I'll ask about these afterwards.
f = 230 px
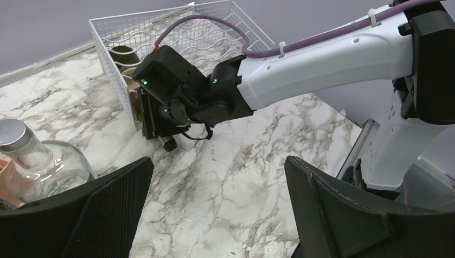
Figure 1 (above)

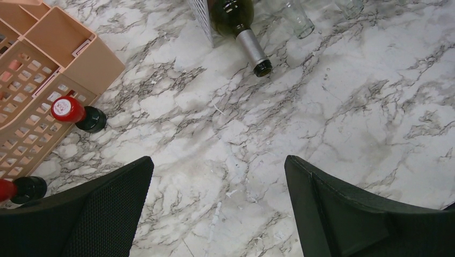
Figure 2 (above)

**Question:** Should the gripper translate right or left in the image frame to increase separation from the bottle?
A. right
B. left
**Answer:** A.

